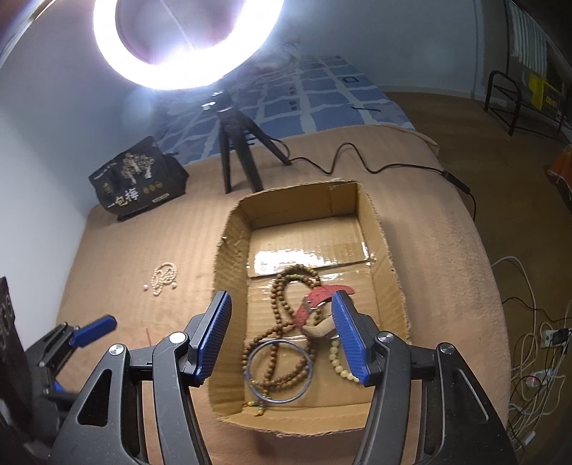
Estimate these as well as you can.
<question>From this vantage point, how far off is the spot at pixel column 413, row 198? Answer in a sentence.</question>
<answer>In camera coordinates, the spot at pixel column 413, row 198 has a depth of 11.4 inches.</answer>
<question>what is distance of the spot at pixel column 313, row 295 to the camera
Answer in a sentence.</question>
<answer>In this image, the depth of the spot at pixel column 313, row 295 is roughly 7.6 inches.</answer>
<question>Say the depth of the spot at pixel column 228, row 264. Answer in a sentence.</question>
<answer>By my estimate, the spot at pixel column 228, row 264 is 10.0 inches from the camera.</answer>
<question>How far is the spot at pixel column 198, row 84 from where the picture was taken? Answer in a sentence.</question>
<answer>The camera's distance to the spot at pixel column 198, row 84 comes out to 8.4 inches.</answer>
<question>Camera distance of the spot at pixel column 257, row 416? Answer in a sentence.</question>
<answer>Relative to the camera, the spot at pixel column 257, row 416 sits at a depth of 6.3 inches.</answer>
<question>Distance of the spot at pixel column 198, row 84 relative to the spot at pixel column 313, row 295? Answer in a sentence.</question>
<answer>Taking depth into account, the spot at pixel column 313, row 295 and the spot at pixel column 198, row 84 are 10.9 inches apart.</answer>
<question>Depth-wise, which is further back, the spot at pixel column 293, row 339 or the spot at pixel column 95, row 241? Answer in a sentence.</question>
<answer>Seen from the camera, of the spot at pixel column 293, row 339 and the spot at pixel column 95, row 241 the further one is the spot at pixel column 95, row 241.</answer>
